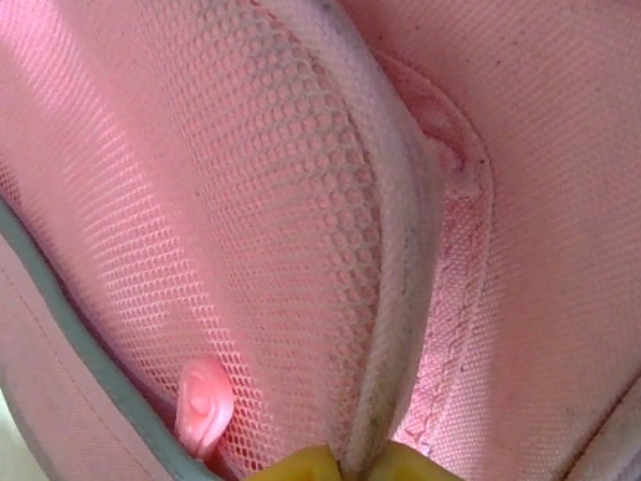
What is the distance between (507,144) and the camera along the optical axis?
0.247ft

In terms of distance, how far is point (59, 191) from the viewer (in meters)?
0.15

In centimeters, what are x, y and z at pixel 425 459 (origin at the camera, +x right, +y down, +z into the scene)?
(1.6, 3.2, 8.3)

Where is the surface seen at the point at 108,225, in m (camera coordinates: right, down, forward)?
(-0.047, -0.003, 0.131)

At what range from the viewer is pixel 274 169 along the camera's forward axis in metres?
0.09

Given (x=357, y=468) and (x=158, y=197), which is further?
(x=158, y=197)

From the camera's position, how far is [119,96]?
113 mm

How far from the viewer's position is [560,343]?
0.08m

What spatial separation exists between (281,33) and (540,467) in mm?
74

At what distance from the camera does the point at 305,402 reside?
0.09 meters

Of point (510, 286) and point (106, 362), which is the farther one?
point (106, 362)

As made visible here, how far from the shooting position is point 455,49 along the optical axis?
7.5cm

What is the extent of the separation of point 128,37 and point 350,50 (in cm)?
4.9

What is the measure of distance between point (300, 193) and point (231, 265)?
24mm

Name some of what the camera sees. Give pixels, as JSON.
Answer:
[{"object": "mesh pocket", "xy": [218, 199]}]

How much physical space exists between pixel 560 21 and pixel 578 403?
49 mm

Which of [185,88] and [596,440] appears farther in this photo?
[185,88]

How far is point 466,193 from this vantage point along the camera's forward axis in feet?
0.27
